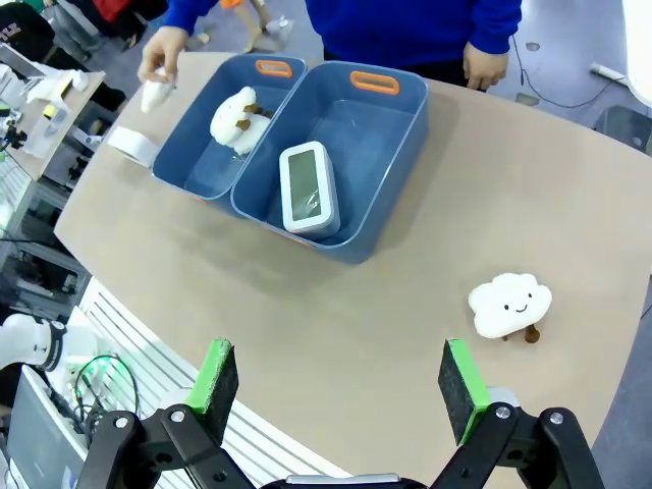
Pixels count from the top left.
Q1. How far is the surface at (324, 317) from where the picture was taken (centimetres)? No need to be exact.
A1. The depth is 49 cm.

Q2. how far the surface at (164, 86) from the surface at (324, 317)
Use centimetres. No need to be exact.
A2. Around 49 cm, point to point.

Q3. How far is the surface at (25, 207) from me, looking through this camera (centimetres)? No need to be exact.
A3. Close to 141 cm.

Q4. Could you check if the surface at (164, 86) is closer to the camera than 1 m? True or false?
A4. true

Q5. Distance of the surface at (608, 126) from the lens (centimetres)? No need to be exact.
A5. 88 cm from the camera.

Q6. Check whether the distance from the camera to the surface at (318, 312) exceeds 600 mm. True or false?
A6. false

